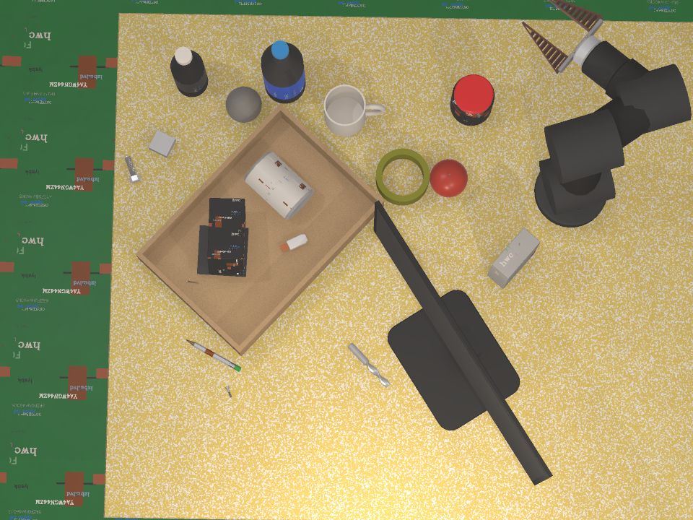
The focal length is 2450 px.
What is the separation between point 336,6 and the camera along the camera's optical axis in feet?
17.918

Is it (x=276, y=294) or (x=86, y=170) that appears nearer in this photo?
(x=276, y=294)

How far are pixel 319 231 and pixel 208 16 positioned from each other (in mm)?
455

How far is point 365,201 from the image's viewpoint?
450.9 centimetres

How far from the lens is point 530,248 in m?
4.331

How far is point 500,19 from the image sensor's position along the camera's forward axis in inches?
179.32

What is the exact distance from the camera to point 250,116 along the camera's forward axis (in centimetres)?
448.3

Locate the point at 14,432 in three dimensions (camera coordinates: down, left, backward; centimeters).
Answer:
(37.5, 72.5, -534.3)

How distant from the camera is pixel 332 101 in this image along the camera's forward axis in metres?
4.526

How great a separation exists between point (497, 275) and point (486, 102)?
31.3 centimetres

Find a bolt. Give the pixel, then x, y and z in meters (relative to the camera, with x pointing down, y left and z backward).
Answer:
[132,170], at (-0.164, 0.394, -4.507)

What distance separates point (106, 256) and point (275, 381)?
3.380ft

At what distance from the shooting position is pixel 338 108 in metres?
4.530

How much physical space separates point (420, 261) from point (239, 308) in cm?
34.3

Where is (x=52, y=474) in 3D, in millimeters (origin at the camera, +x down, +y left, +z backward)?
(467, 640, -5331)

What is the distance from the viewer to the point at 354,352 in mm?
4465

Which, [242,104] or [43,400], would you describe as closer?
[242,104]

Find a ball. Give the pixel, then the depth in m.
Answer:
(243, 104), 4.469 m
